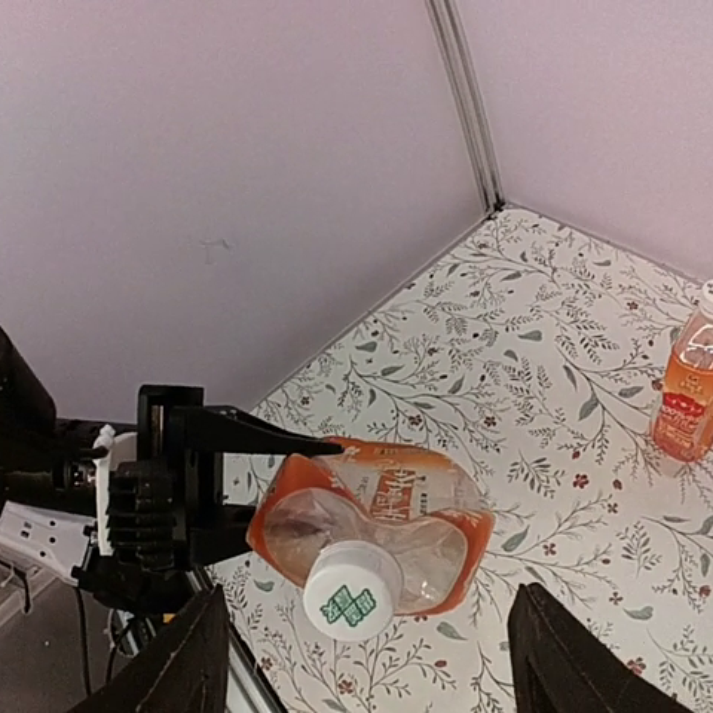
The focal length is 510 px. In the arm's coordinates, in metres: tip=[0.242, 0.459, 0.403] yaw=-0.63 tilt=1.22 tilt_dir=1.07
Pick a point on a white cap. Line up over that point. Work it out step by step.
White cap: at (354, 583)
Spot straight below the gripper: (515, 700)
Gap right in the image ≈ -0.019 m
Gap up in the image ≈ 0.021 m
Image right, in the arm's axes = (cos(yaw), sin(yaw)) = (cos(-0.63), sin(-0.63)) = (0.808, -0.589)
Image up, in the arm's axes = (-sin(yaw), cos(yaw)) = (0.589, 0.808)
Move = gap right · image right + gap up · image up = -0.019 · (0.808, -0.589) + 0.021 · (0.589, 0.808) = (-0.003, 0.028) m
Target = tip + move = (0.242, 0.459) + (-0.003, 0.028) = (0.239, 0.487) m
Length of the move = √((-0.003)² + 0.028²) = 0.028 m
Lined up already (within 0.02 m)? 0.028 ≥ 0.02, so no
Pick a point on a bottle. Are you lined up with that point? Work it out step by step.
Bottle: at (378, 526)
Spot straight below the gripper: (515, 700)
Gap right in the image ≈ -0.023 m
Gap up in the image ≈ 0.057 m
Image right, in the arm's axes = (cos(yaw), sin(yaw)) = (cos(-0.63), sin(-0.63)) = (0.808, -0.589)
Image up, in the arm's axes = (-sin(yaw), cos(yaw)) = (0.589, 0.808)
Move = gap right · image right + gap up · image up = -0.023 · (0.808, -0.589) + 0.057 · (0.589, 0.808) = (0.015, 0.060) m
Target = tip + move = (0.242, 0.459) + (0.015, 0.060) = (0.257, 0.519) m
Length of the move = √(0.015² + 0.060²) = 0.062 m
Lined up (within 0.02 m)? 0.062 ≥ 0.02, so no
